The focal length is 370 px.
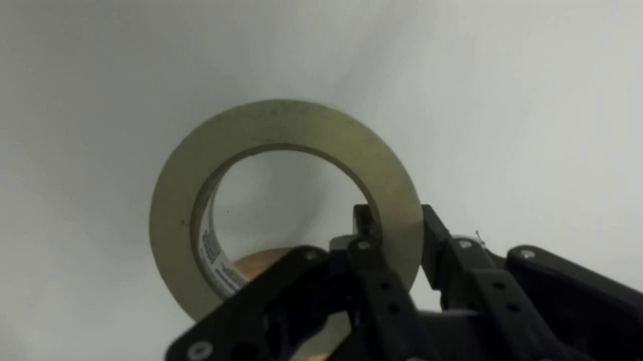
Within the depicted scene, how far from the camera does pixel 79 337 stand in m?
0.328

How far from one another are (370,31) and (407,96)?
0.141 feet

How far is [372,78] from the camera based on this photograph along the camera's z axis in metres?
0.212

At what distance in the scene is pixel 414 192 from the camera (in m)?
0.144

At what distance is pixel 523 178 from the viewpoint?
0.801 feet

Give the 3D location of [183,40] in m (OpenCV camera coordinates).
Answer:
(-0.076, -0.077, 0.202)

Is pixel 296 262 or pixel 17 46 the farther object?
pixel 17 46

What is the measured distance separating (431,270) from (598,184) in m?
0.178

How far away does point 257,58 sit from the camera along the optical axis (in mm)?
207

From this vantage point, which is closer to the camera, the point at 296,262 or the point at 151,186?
the point at 296,262

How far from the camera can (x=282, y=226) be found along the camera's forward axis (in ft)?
0.870

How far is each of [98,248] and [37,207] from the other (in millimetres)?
49

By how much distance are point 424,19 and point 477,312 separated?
15.8cm

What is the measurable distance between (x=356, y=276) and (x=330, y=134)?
0.055 metres

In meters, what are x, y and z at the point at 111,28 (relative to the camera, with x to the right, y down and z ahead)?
(-0.114, -0.083, 0.199)

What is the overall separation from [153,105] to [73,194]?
9.4cm

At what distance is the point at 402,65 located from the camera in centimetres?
20.8

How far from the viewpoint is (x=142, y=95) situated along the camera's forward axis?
8.54 inches

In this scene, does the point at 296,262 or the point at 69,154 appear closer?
the point at 296,262

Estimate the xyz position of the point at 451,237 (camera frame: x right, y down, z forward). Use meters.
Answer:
(0.046, 0.020, 0.132)

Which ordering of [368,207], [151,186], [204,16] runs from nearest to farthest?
[368,207] < [204,16] < [151,186]

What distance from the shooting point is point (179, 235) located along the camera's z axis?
147mm

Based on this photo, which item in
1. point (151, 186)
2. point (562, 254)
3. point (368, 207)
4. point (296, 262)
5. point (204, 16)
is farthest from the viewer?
point (562, 254)
